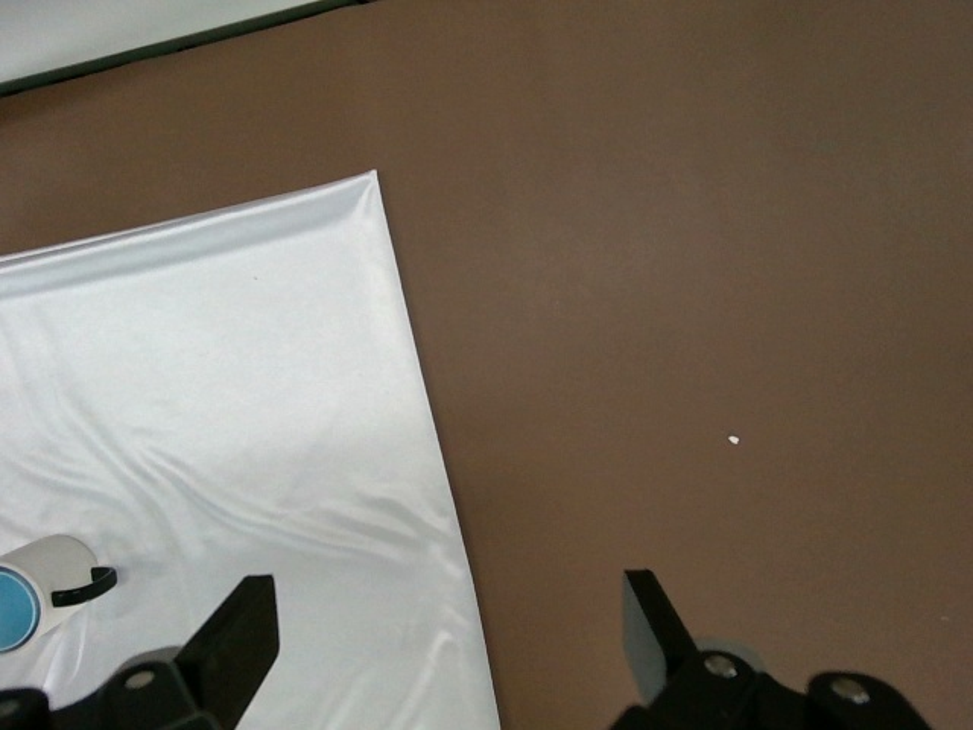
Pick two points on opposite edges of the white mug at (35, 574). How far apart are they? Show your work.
True size ~ 8.2 cm
Opposite edges: (20, 548), (62, 620)
Size in the image = sqrt((62 - 20)**2 + (620 - 548)**2) = 83 px
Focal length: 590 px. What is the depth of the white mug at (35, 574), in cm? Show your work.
Distance from the camera = focal length * true size / size in the image = 590 * 8.2 / 83 = 58.3 cm
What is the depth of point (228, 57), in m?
0.60
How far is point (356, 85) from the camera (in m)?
0.60
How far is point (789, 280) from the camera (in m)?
0.60
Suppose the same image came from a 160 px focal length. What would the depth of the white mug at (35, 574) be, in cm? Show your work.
Distance from the camera = focal length * true size / size in the image = 160 * 8.2 / 83 = 15.8 cm
